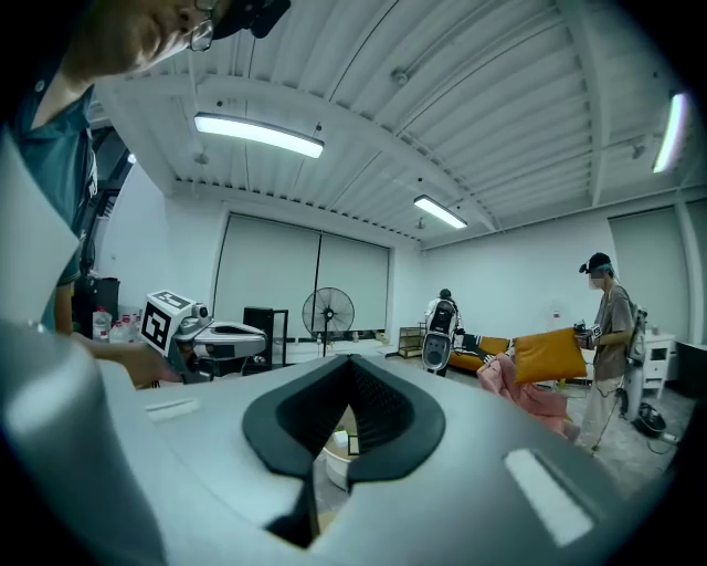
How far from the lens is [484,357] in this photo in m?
2.25

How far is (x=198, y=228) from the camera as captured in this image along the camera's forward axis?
2226mm

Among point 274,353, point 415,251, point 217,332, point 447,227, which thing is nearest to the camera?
point 217,332

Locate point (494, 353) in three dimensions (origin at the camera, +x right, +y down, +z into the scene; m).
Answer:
(2.565, 1.304, 2.320)

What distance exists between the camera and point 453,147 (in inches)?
53.80

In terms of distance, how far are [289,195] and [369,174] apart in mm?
1441

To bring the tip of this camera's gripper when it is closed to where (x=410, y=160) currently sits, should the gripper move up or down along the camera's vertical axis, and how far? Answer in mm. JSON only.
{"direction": "up", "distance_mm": 1318}

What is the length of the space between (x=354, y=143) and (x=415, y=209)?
171.6cm

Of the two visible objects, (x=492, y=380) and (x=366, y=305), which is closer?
(x=492, y=380)

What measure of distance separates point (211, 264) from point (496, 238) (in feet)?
17.68

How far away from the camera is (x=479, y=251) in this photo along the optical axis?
306.2 centimetres

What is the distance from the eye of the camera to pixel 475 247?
3.15m

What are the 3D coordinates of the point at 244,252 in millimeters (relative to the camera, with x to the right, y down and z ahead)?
(-1942, -509, 2734)

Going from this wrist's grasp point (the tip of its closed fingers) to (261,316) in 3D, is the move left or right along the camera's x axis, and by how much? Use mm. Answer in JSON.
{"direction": "left", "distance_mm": 1328}

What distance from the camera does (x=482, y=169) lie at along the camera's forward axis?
1553 millimetres

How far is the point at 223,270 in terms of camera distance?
255.6 centimetres

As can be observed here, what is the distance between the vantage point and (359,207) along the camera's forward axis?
2932 mm

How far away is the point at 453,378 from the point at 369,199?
3.35 meters

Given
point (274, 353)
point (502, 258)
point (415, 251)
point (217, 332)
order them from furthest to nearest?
point (415, 251) > point (502, 258) > point (274, 353) > point (217, 332)

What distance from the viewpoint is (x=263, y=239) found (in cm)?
288.8

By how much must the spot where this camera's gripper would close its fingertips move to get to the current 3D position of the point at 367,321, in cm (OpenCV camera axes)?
(37.0, 86.7, 360.2)

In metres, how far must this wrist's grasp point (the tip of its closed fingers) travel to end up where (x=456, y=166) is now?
2.47

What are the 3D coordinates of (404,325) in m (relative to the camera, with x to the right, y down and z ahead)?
(1.313, 1.105, 3.917)

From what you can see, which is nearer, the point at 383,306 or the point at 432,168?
the point at 432,168

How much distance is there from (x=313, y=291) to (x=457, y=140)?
125.45 inches

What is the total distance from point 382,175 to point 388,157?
0.33 m

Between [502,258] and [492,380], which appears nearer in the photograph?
[492,380]
